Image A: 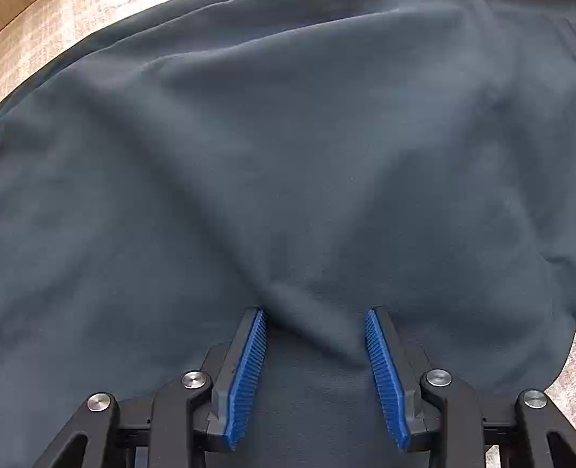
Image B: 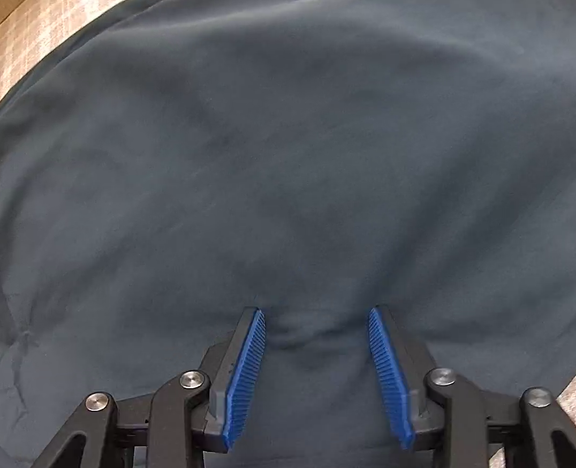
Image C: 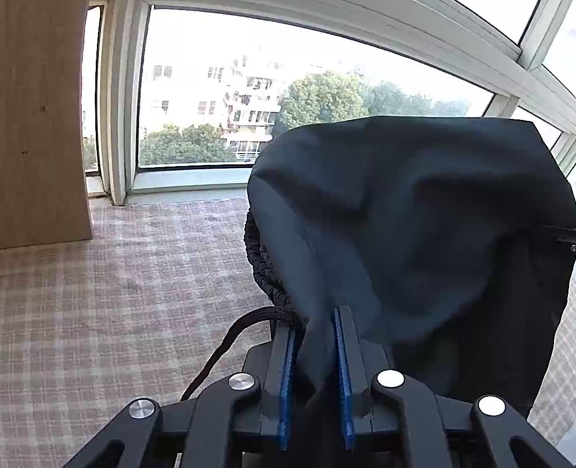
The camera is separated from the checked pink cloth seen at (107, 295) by 35.5 cm.
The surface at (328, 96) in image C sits 56.6 cm from the camera.
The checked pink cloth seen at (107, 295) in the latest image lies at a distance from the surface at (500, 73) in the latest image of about 85.2 cm.
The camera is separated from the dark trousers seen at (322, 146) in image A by 12.0 cm.
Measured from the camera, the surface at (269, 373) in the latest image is 8.1 cm away.
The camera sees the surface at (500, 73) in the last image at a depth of 56.7 cm.
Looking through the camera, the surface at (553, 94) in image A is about 12.4 cm away.
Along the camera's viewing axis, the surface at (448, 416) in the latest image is 6.2 cm out.
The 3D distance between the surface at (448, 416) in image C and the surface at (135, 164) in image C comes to 54.1 cm.
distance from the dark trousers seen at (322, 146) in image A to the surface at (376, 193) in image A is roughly 2.7 cm
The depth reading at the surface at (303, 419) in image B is 10.9 cm.
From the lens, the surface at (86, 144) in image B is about 13.3 cm away.
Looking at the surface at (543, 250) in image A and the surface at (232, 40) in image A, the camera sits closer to the surface at (543, 250) in image A.
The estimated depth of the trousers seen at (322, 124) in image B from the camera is 12.4 cm.
